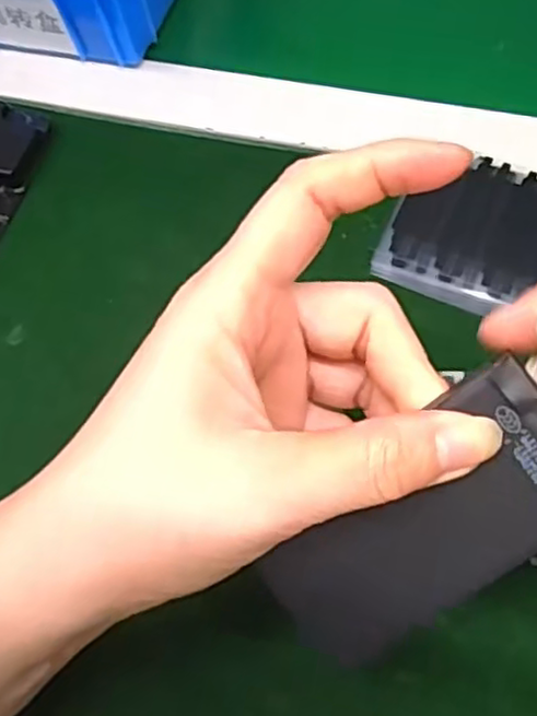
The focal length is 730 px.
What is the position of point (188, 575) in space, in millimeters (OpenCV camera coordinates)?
(-17, 47, 169)

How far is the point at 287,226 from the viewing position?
17.9 centimetres

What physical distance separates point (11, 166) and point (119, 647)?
0.230 m

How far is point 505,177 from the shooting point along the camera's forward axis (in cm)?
32.1

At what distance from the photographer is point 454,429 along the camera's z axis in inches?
6.88

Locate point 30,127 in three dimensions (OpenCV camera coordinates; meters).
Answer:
(-0.120, -0.119, 0.370)

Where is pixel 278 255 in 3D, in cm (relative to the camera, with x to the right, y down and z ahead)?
(0.3, -2.6, 18.0)

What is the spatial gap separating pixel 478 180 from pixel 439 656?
195 mm

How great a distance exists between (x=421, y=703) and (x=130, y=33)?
33.0 cm

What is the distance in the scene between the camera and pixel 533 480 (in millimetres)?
179

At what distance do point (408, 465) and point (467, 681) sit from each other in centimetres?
12.0

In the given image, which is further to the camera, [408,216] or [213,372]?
[408,216]

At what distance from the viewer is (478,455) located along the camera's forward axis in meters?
0.177

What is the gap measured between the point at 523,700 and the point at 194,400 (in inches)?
6.30

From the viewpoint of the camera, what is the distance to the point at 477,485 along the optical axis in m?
0.184

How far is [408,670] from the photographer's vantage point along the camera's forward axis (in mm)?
255

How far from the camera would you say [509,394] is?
0.175 metres

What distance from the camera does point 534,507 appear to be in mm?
181

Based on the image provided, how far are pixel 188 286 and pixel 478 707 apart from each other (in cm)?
17.0
